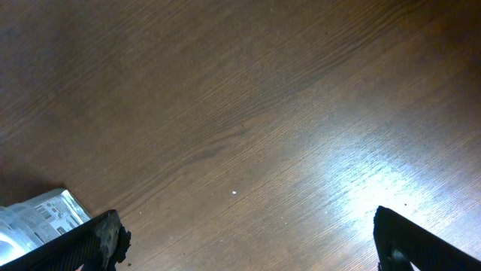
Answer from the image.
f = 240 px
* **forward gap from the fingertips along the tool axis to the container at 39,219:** 4.8 inches
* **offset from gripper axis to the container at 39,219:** 8.4 inches left / 4.6 inches down
